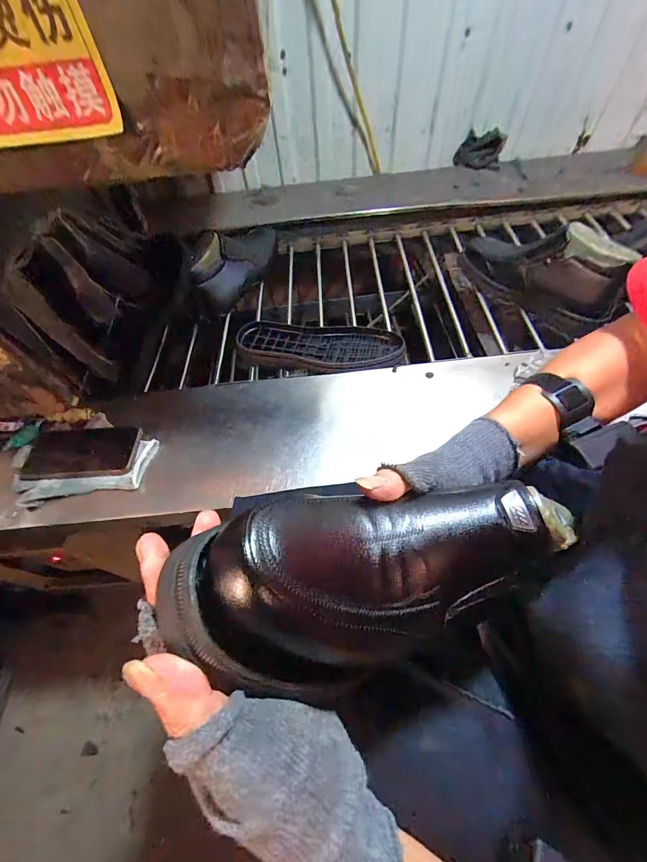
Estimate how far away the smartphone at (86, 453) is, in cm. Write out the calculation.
Opposite edges: (26, 457), (135, 451)
Physical span across the line of sight: about 16.4 cm
Span in pixels = sqrt((135 - 26)^2 + (457 - 451)^2) = 109 px
Focal length: about 360 px
Distance = focal length * physical span / span in pixels = 360 * 16.4 / 109 = 54.2 cm
